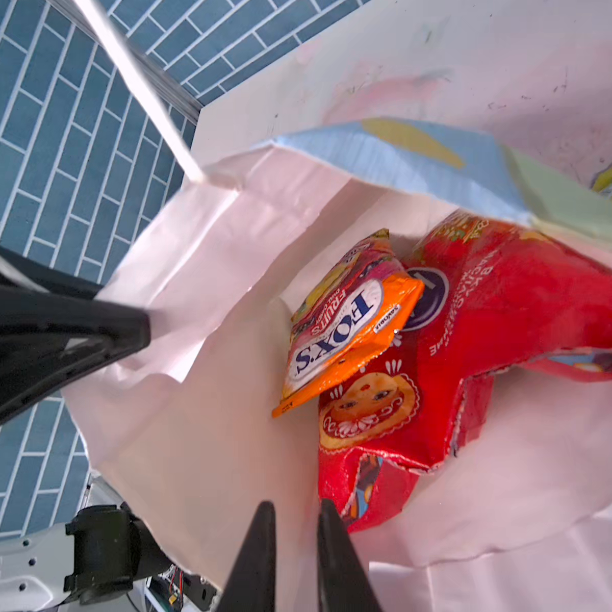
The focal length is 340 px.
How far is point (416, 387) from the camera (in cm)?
19.8
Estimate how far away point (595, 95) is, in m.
0.294
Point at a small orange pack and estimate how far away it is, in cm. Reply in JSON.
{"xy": [351, 315], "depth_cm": 24.0}
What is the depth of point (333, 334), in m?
0.247
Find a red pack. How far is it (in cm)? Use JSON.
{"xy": [379, 434], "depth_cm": 18.1}
